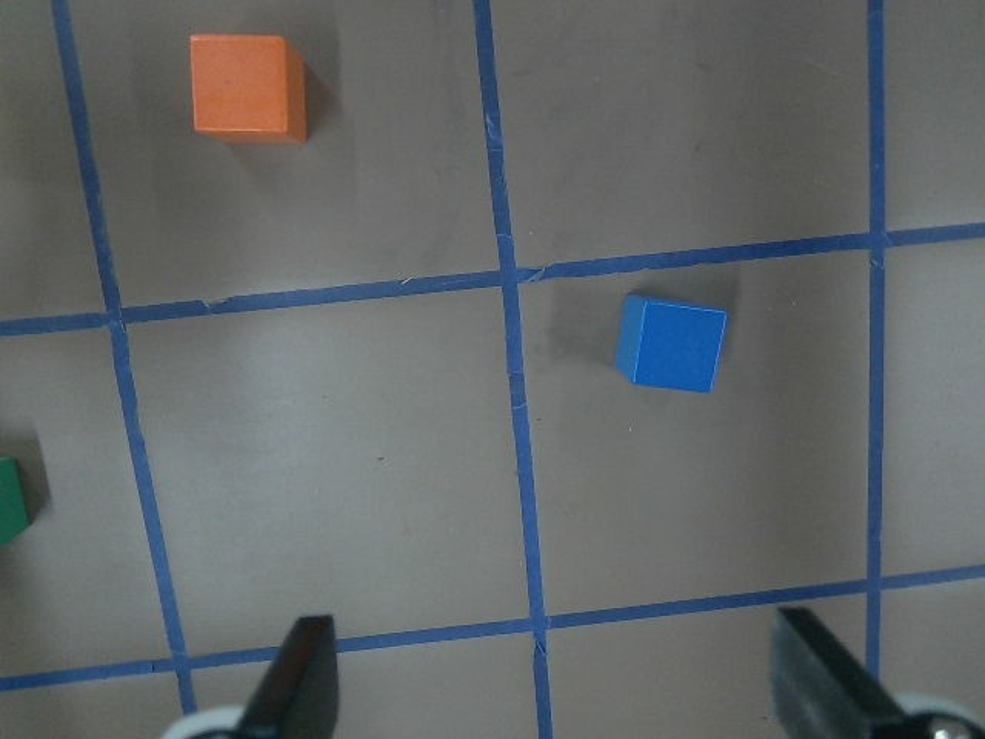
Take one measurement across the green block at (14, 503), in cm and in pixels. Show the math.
Physical size ≈ 4.7 cm
Edges: (14, 461), (14, 536)
Size in pixels = 536 - 461 = 75 px
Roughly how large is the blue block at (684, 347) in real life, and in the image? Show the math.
Physical size ≈ 5.9 cm
Edges: (621, 337), (720, 353)
Size in pixels = √((720 - 621)² + (353 - 337)²) = 100 px
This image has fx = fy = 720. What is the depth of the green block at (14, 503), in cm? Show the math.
Depth = focal length · physical size / size in pixels = 720 · 4.7 / 75 = 45.1 cm
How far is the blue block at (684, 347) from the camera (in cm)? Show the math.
Depth = focal length · physical size / size in pixels = 720 · 5.9 / 100 = 42.5 cm
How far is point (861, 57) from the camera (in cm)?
43.6
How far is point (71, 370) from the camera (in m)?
0.447
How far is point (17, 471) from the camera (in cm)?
45.7
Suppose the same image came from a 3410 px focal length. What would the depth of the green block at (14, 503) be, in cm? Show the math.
Depth = focal length · physical size / size in pixels = 3410 · 4.7 / 75 = 213.7 cm
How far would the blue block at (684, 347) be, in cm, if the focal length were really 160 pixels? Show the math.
Depth = focal length · physical size / size in pixels = 160 · 5.9 / 100 = 9.4 cm
